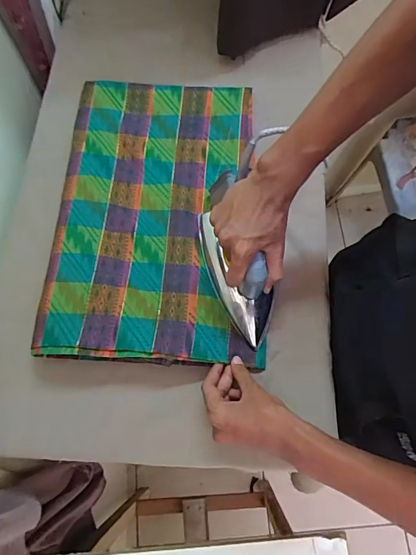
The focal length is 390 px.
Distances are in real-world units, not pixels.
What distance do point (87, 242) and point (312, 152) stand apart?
1.027 ft

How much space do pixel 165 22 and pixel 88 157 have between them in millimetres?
319

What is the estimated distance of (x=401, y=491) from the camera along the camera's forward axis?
1.120 feet

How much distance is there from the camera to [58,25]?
2.298 feet

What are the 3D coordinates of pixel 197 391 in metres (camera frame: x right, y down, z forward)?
(-0.014, 0.148, 0.502)

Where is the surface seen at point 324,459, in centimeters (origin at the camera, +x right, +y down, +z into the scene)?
(11.4, 17.8, 37.7)

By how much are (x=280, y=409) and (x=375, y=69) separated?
33.7 centimetres

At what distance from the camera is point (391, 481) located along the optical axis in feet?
1.137

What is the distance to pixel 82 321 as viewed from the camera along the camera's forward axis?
0.494 meters

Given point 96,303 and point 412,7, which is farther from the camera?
point 96,303

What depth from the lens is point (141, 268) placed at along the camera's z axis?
0.533 m

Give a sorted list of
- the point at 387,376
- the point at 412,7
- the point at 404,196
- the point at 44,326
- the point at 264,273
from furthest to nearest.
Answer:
the point at 404,196
the point at 44,326
the point at 264,273
the point at 387,376
the point at 412,7

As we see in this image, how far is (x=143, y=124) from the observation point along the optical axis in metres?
0.614

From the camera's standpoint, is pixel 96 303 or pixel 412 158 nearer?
pixel 96 303

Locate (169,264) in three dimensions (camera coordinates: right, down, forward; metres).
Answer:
(-0.053, -0.017, 0.533)

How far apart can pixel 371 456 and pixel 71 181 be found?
0.518 m

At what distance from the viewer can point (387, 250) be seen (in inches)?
18.11

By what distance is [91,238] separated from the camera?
0.540 metres

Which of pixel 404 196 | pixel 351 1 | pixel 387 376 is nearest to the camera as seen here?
pixel 387 376

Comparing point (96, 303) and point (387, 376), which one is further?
point (96, 303)

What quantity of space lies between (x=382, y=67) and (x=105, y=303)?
15.50 inches

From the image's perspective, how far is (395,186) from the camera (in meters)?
1.028

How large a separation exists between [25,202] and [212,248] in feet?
0.869
